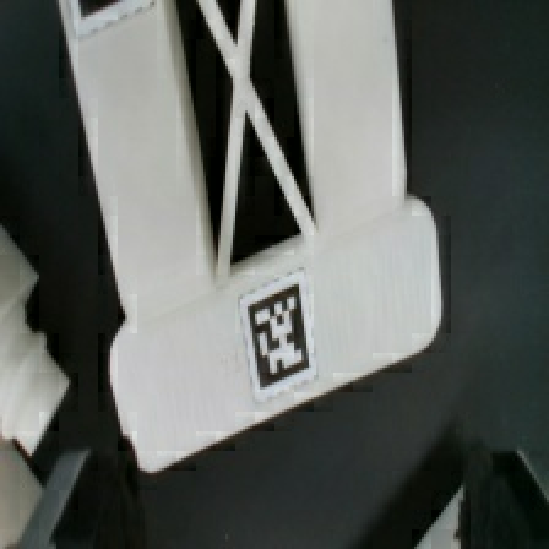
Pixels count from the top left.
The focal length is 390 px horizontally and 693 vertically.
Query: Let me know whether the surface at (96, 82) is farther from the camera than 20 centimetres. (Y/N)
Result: N
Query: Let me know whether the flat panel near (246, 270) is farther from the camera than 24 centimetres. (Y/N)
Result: N
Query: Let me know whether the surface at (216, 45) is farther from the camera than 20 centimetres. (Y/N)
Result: N
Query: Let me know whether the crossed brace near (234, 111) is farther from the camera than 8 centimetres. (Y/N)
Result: Y
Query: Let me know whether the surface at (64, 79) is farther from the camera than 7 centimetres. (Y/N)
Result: Y
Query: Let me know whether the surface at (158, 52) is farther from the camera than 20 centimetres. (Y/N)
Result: N
